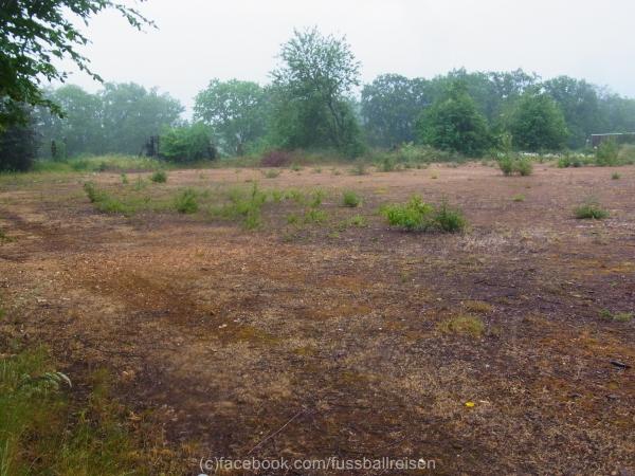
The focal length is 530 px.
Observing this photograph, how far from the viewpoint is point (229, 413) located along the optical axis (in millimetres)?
2828

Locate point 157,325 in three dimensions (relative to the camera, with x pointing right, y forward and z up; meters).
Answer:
(-1.24, 4.13, -0.68)

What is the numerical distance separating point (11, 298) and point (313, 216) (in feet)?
17.1

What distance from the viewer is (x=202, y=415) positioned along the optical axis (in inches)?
111

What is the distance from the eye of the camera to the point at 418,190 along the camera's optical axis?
13.9m

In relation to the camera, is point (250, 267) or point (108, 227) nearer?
point (250, 267)

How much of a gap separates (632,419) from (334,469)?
1511mm

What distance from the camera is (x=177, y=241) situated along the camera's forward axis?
7.44 m

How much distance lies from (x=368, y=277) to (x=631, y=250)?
121 inches

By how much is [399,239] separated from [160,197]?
7.87 meters

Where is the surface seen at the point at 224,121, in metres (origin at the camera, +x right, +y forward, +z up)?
(-11.44, 66.00, 14.45)

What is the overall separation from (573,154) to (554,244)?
24621 millimetres

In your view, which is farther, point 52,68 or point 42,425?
point 52,68

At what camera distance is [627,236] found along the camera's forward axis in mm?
6723

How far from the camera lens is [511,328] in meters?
3.85

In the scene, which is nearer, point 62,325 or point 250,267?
point 62,325

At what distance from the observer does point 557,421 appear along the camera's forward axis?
2.66 metres

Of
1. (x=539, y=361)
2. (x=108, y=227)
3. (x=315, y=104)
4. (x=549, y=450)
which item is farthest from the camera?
(x=315, y=104)

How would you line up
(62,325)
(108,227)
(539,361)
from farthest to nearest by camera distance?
(108,227)
(62,325)
(539,361)

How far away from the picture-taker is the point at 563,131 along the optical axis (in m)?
38.2

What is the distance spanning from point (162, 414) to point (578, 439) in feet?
6.80

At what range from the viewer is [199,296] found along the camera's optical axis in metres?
4.82

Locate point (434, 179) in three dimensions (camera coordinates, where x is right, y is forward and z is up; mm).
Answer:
(3910, 17859, 1964)
